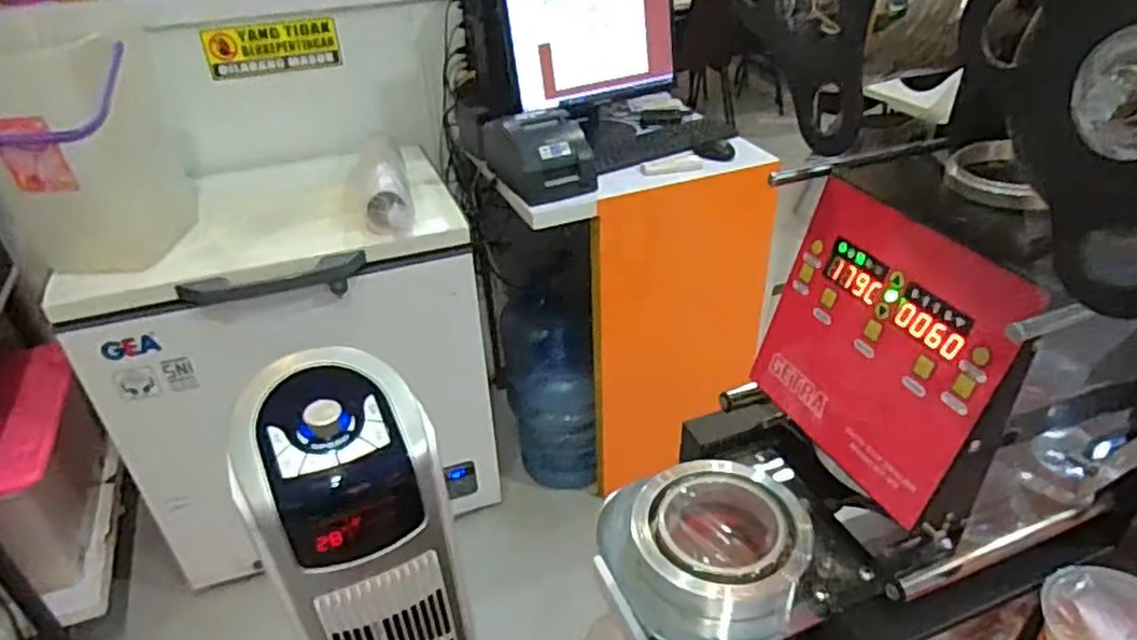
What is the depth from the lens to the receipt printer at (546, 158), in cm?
155.0
